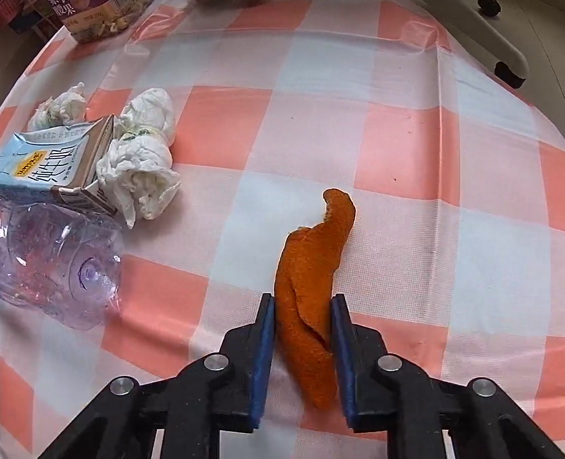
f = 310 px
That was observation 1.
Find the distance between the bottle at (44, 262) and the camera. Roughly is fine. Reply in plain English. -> I'd estimate 11 cm.
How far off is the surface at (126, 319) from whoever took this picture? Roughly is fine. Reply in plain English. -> It's 14 cm away.
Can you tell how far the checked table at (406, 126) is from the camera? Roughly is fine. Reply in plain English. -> Close to 15 cm.
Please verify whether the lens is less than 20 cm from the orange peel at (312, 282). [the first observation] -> yes
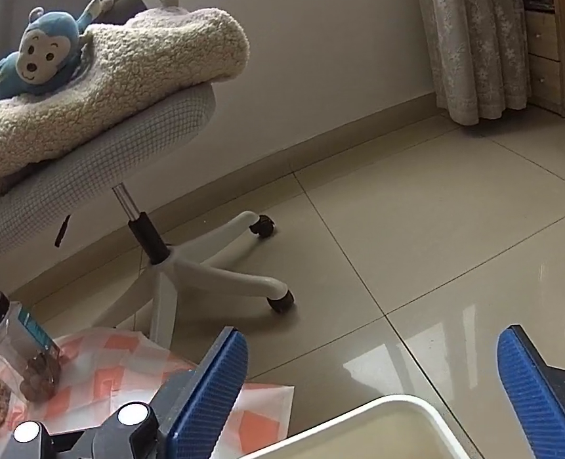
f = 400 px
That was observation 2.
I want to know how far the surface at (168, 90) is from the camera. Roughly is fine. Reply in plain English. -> It's 57 cm away.
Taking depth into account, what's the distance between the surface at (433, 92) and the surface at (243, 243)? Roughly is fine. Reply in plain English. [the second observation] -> Just about 87 cm.
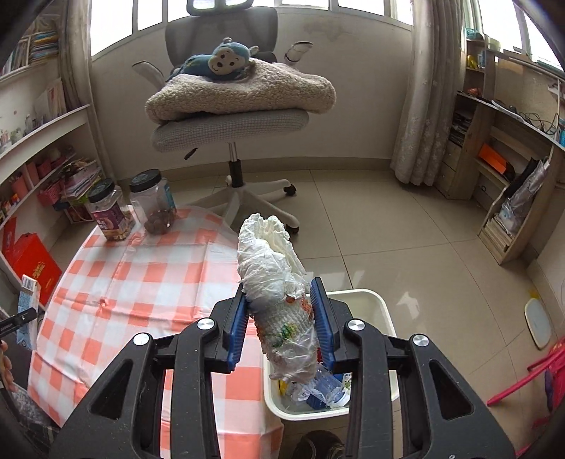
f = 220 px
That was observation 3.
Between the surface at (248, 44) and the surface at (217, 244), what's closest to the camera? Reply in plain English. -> The surface at (217, 244), it seems.
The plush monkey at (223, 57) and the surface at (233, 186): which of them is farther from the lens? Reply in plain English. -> The surface at (233, 186) is farther.
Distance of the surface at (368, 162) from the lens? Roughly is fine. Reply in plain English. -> 136 cm or so.
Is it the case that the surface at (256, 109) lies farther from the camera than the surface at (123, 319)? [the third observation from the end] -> yes
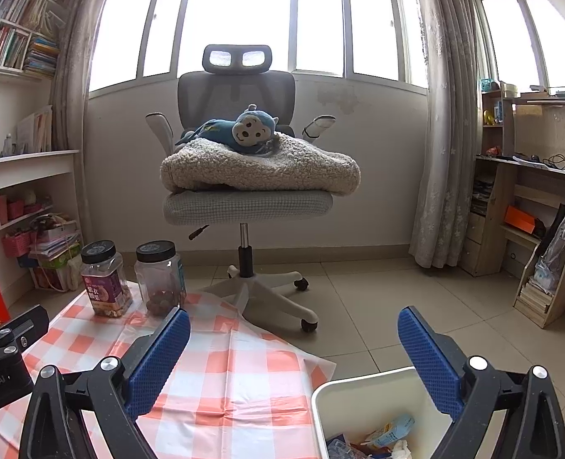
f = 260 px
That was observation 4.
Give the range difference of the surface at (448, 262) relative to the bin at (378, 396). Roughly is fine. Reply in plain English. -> The surface at (448, 262) sits 91 cm further back.
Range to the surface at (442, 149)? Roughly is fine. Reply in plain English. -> Approximately 108 cm.
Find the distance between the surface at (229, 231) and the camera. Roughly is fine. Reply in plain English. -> Approximately 141 cm.
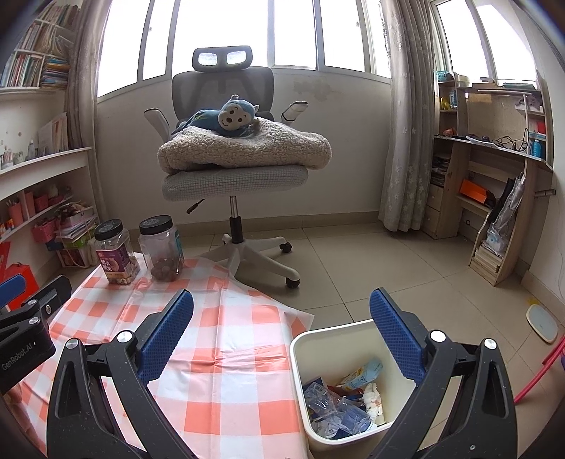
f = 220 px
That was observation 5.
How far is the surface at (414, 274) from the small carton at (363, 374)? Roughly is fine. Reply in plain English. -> Looks like 76 cm.
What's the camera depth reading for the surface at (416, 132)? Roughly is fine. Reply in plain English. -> It's roughly 103 cm from the lens.
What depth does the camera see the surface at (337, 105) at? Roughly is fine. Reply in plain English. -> Somewhere near 121 cm.
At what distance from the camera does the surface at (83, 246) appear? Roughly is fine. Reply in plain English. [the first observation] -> I'd estimate 11 cm.
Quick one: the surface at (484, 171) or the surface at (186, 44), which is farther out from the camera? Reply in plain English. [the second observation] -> That's the surface at (484, 171).
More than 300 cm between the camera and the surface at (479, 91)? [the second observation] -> no
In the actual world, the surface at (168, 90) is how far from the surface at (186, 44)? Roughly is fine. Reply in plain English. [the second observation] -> Around 7 cm, point to point.
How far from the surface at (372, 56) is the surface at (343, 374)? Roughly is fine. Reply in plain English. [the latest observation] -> Straight line: 183 cm.
